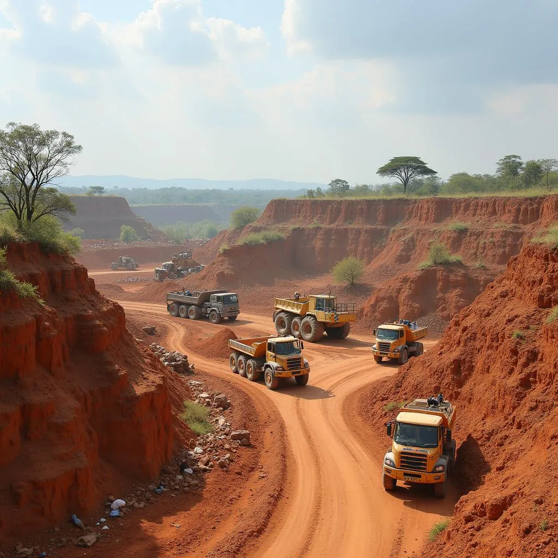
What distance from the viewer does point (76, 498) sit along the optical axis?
1204 centimetres

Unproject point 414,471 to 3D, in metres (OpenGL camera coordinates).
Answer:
(3.35, -4.76, -13.80)

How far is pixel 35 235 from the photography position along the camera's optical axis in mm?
15914

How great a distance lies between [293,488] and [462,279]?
26.6 m

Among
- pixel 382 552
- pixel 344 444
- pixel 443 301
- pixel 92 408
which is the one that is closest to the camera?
pixel 382 552

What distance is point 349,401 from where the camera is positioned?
72.9ft

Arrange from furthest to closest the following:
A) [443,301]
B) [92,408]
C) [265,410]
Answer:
1. [443,301]
2. [265,410]
3. [92,408]

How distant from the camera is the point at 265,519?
42.5 ft

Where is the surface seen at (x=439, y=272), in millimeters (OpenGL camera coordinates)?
(11096, 471, -38531)

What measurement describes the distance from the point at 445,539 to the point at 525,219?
37.6 metres

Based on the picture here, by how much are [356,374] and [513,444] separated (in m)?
13.1

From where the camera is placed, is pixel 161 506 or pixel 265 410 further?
pixel 265 410

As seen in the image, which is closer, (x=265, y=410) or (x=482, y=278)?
(x=265, y=410)

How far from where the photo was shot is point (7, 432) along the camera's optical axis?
1141 cm

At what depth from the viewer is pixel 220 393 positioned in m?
22.1

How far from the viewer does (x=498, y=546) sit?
9625 millimetres

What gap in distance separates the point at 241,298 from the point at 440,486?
36608mm

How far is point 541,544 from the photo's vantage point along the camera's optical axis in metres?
8.99

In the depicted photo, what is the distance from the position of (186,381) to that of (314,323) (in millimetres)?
11889

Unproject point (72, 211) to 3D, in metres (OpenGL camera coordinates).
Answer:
(-8.87, 2.89, -23.97)

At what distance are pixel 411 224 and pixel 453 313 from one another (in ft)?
62.9

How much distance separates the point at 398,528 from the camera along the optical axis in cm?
1273

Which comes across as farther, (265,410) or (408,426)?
(265,410)
